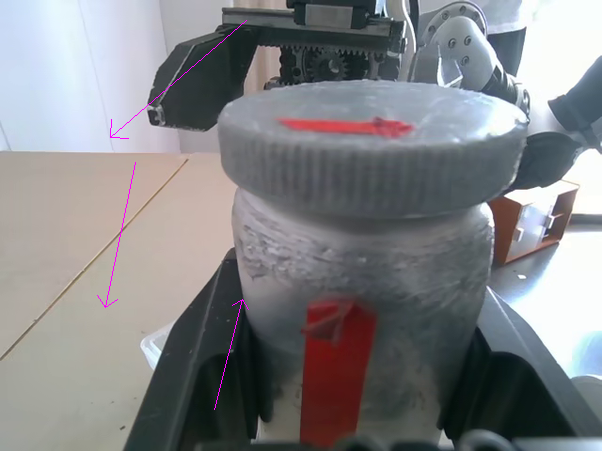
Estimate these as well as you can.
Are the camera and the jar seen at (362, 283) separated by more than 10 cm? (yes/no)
No.

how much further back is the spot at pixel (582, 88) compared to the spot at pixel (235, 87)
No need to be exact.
~13 cm.

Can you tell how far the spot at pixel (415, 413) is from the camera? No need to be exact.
~6 cm.

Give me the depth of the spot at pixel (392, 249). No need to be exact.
~5 cm.

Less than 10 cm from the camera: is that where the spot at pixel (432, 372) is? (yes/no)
Yes.

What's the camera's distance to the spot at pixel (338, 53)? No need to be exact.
~15 cm.

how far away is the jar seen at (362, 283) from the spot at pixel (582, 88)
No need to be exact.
~32 cm.

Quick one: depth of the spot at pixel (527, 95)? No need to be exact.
~28 cm.

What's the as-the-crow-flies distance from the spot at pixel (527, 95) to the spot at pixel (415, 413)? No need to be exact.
~30 cm.

